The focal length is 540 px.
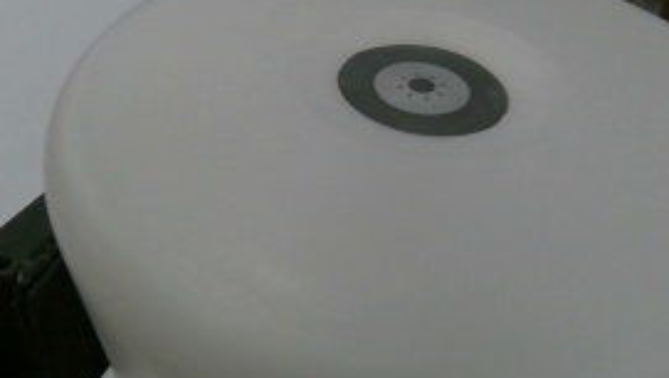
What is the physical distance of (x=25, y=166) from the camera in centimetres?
22.0

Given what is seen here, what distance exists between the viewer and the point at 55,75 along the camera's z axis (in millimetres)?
267

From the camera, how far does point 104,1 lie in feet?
1.07

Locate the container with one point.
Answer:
(443,248)

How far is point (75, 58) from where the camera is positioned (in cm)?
27.8

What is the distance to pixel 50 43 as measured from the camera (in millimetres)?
287

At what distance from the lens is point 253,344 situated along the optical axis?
1.70 inches

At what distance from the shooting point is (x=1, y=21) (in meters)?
0.30

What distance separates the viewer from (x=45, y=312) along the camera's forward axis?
0.228 feet
